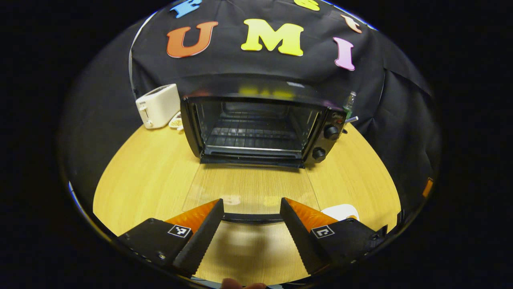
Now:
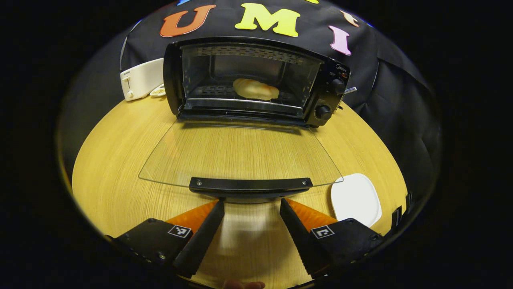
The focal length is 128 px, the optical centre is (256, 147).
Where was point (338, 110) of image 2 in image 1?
[339, 139]
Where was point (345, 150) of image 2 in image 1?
[337, 183]
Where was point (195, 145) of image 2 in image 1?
[217, 185]
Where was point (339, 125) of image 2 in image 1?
[338, 156]
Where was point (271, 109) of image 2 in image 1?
[275, 154]
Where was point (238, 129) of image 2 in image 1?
[248, 170]
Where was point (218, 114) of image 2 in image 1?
[232, 159]
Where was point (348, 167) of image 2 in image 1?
[336, 198]
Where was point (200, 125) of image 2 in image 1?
[219, 166]
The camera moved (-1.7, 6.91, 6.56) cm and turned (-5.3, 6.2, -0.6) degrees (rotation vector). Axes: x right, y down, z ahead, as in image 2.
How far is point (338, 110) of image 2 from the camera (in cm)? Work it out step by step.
In image 1: (339, 139)
Lens distortion: too large to triangulate
Estimated depth ≈ 39.0 cm
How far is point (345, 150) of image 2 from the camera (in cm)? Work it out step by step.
In image 1: (337, 183)
Lens distortion: too large to triangulate
Estimated depth ≈ 22.5 cm
